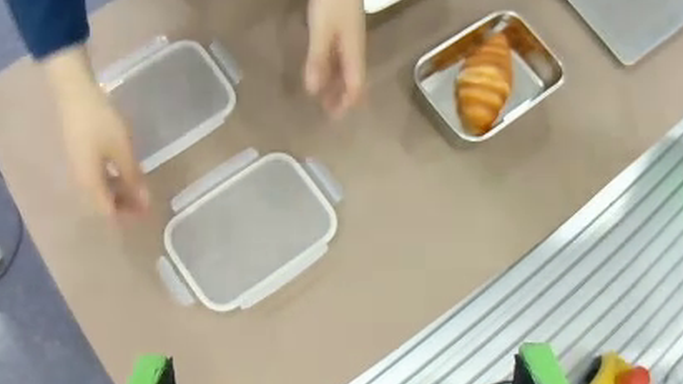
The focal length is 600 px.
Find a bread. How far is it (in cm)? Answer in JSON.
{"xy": [484, 82], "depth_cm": 73.3}
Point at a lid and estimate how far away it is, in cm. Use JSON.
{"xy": [173, 90], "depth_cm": 73.7}
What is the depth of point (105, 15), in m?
0.769
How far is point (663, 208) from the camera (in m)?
0.906
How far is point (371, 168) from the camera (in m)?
0.736
